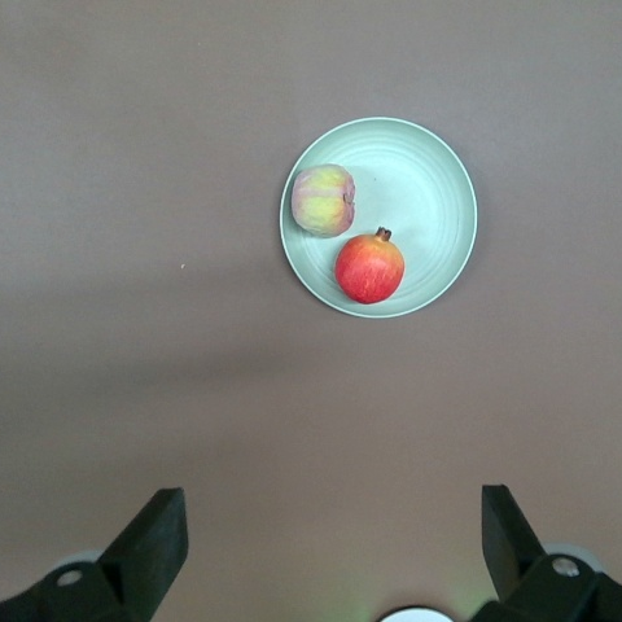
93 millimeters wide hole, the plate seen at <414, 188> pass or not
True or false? False.
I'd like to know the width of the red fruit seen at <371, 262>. 73 millimeters.
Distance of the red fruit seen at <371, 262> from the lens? 534 millimeters.
